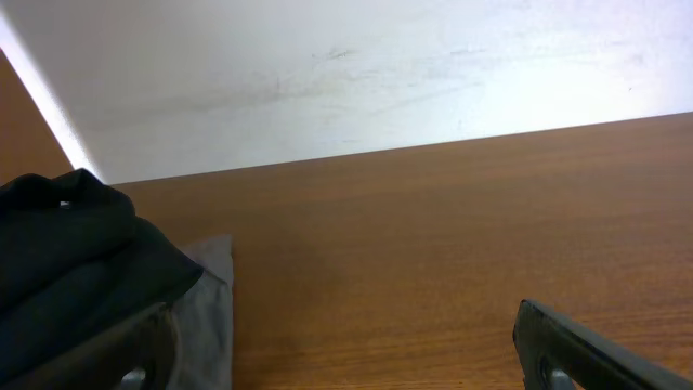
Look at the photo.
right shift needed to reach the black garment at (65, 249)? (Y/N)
N.
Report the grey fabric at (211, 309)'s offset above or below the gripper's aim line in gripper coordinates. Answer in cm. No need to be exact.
The up/down move of the end effector in its own frame that lines it up with the grey fabric at (211, 309) is 17 cm down.
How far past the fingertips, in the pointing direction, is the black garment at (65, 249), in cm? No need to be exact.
The black garment at (65, 249) is 10 cm ahead.
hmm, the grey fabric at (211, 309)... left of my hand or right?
For the grey fabric at (211, 309), it's left.
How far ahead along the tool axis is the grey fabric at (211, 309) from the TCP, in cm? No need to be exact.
Roughly 18 cm.
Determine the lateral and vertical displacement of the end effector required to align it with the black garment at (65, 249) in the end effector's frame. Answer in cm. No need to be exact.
It's 17 cm to the left and 5 cm down in the gripper's frame.
